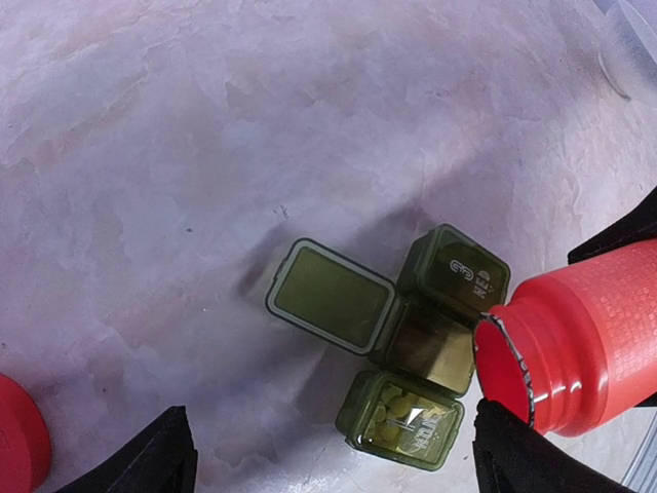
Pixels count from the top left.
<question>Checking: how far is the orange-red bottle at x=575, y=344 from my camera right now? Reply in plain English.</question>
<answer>Seen from the camera, the orange-red bottle at x=575, y=344 lies at a depth of 7.4 cm.</answer>
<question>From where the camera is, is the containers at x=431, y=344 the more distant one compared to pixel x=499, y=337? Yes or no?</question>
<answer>Yes</answer>
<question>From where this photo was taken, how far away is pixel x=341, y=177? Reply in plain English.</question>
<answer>Relative to the camera, pixel x=341, y=177 sits at a depth of 15.0 cm.</answer>
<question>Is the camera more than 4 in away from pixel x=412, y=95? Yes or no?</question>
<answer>Yes</answer>
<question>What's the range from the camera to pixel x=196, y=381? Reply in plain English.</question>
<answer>The depth of pixel x=196, y=381 is 11.7 cm.</answer>
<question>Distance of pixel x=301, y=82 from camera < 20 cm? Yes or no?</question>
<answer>Yes</answer>
